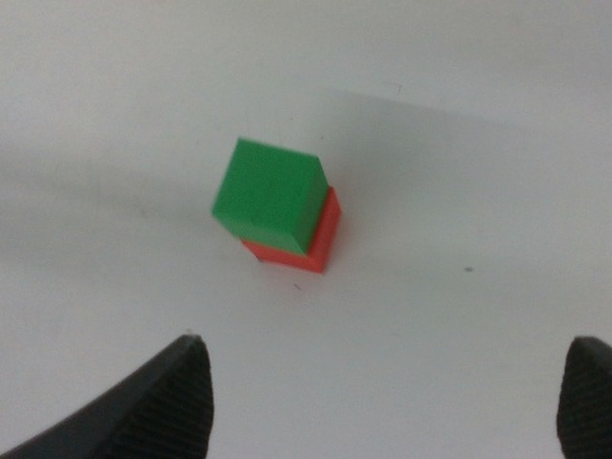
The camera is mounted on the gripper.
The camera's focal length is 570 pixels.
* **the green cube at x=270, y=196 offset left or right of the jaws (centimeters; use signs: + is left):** 5
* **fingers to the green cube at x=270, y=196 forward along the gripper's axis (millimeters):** 211
